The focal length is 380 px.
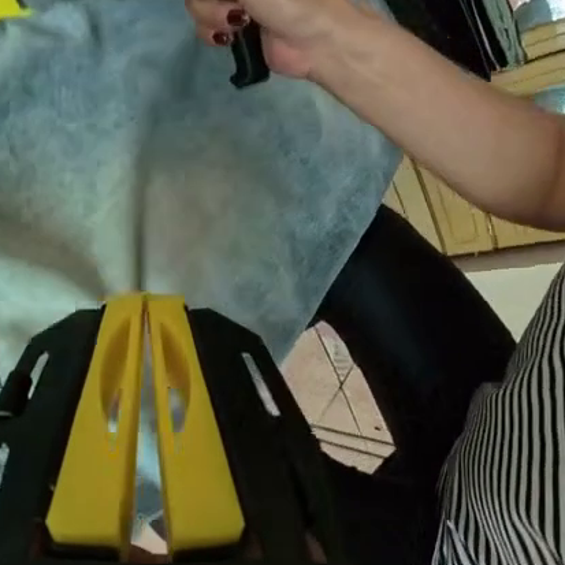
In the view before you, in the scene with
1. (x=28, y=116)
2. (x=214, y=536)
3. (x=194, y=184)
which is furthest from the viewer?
(x=194, y=184)

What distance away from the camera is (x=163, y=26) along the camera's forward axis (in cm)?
33.1

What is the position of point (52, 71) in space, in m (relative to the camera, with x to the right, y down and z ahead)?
(-0.169, -0.177, 0.245)

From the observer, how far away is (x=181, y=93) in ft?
1.105

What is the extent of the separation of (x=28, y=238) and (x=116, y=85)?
0.164 meters

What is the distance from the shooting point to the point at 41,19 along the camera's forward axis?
232mm

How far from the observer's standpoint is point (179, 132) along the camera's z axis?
32.7 centimetres

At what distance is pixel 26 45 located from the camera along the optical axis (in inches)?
8.82

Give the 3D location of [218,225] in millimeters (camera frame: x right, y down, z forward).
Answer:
(-54, -50, 331)

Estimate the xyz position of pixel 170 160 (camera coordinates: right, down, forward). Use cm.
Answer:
(-9.3, -10.8, 31.7)

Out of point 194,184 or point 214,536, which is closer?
point 214,536

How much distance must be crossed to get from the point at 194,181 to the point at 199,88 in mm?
105

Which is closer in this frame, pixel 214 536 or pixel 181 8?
pixel 214 536

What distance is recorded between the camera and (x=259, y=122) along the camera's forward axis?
0.375 metres

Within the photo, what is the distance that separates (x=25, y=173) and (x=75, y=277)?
0.089 meters

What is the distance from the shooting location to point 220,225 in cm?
33.3

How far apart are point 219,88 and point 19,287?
272 millimetres

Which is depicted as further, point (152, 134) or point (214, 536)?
point (152, 134)

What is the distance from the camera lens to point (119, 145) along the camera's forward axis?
0.958 feet

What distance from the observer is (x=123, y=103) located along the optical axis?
0.977ft

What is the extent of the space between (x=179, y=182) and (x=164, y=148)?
0.114 ft

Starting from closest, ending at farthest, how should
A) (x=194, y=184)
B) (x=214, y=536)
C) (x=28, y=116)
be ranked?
(x=214, y=536) → (x=28, y=116) → (x=194, y=184)
